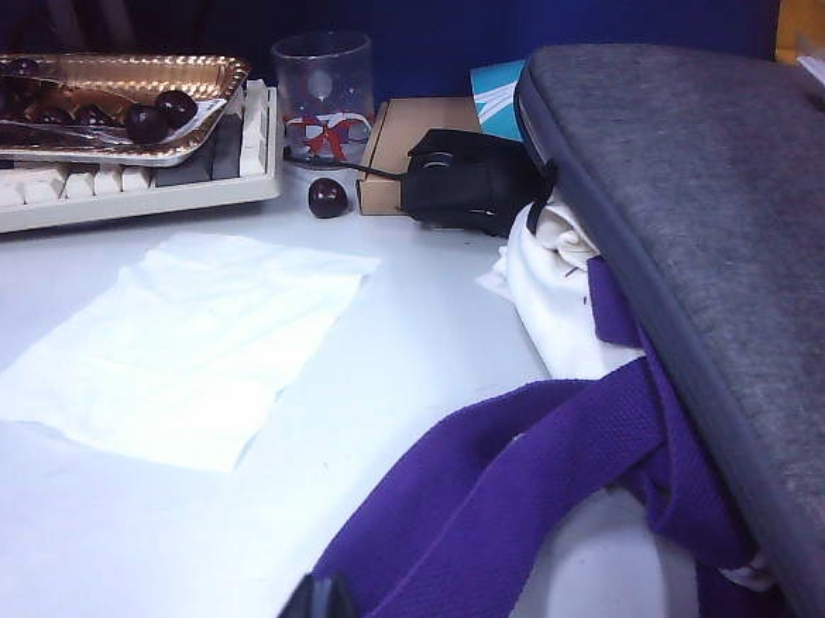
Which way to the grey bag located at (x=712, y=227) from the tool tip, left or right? right
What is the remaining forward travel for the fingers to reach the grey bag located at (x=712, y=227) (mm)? 168
